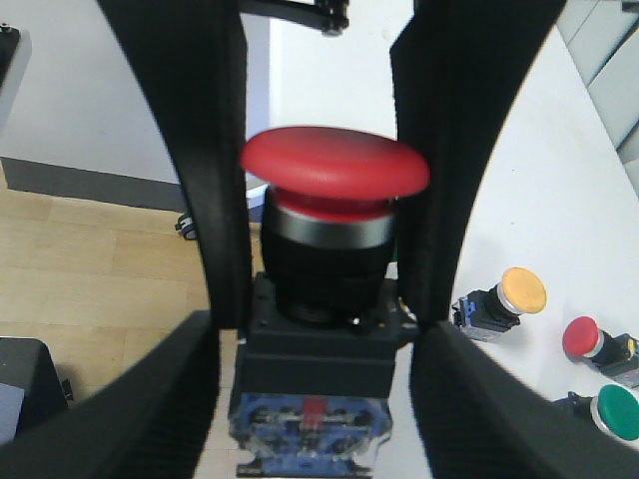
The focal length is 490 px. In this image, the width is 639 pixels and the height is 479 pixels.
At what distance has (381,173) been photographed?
90 millimetres

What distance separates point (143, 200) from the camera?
1.248m

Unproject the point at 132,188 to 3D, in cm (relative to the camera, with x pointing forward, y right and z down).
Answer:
(120.8, -45.1, -9.8)

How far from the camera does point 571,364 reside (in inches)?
17.52

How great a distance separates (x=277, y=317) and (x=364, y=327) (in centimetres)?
1.9

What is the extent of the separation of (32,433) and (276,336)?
4.9 centimetres

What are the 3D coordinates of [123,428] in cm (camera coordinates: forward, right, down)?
(6.7, -2.6, 2.7)

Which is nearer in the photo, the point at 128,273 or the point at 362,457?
the point at 362,457

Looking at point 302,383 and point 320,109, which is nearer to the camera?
point 302,383

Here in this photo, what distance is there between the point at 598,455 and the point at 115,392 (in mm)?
68

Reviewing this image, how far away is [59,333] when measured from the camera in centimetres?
106.5

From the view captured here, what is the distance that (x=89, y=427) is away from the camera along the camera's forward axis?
0.067m

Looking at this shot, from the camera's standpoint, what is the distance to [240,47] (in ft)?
0.328

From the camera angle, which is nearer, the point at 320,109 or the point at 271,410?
the point at 271,410

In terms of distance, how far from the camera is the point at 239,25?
0.100 m

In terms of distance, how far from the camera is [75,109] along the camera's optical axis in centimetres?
98.5

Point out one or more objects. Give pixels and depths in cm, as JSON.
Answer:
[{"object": "yellow button", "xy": [522, 290], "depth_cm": 37.6}]

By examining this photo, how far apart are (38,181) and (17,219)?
0.100 meters
